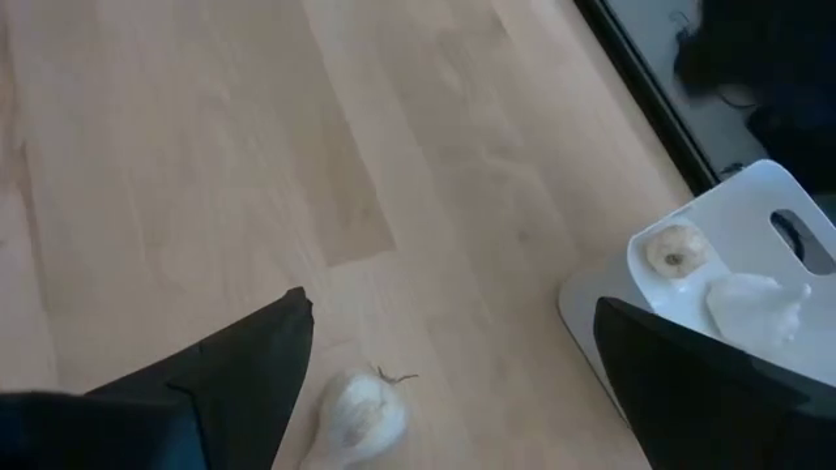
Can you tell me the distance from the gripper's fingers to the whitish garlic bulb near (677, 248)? 26.6 centimetres.
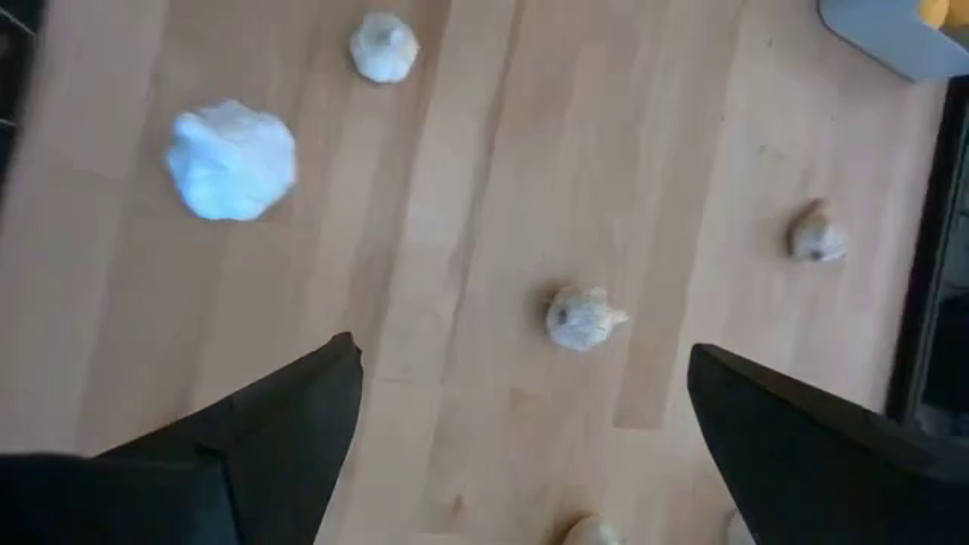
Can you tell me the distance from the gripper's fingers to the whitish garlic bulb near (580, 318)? 20.5 centimetres.
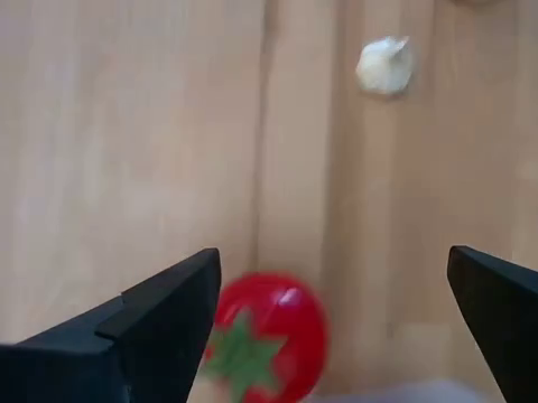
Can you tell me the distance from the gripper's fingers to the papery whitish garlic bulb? 16.7 centimetres.
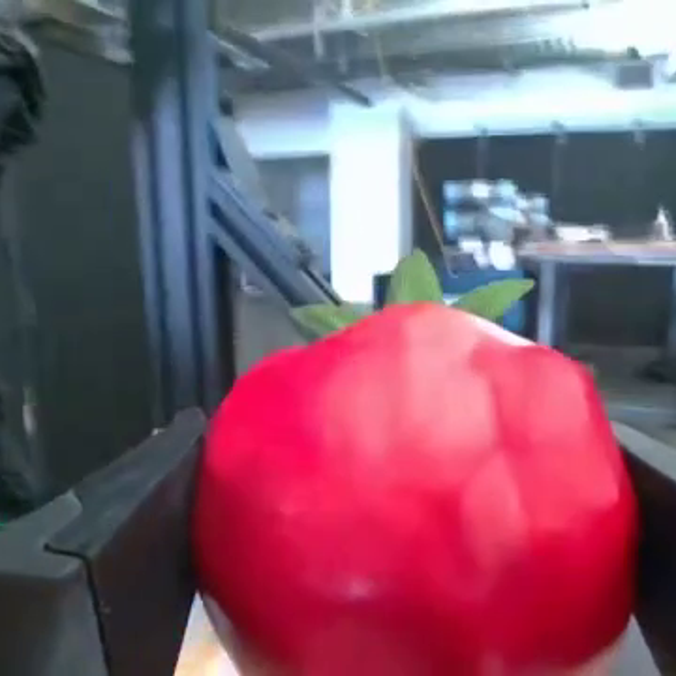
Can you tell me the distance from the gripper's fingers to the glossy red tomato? 3.1 centimetres.
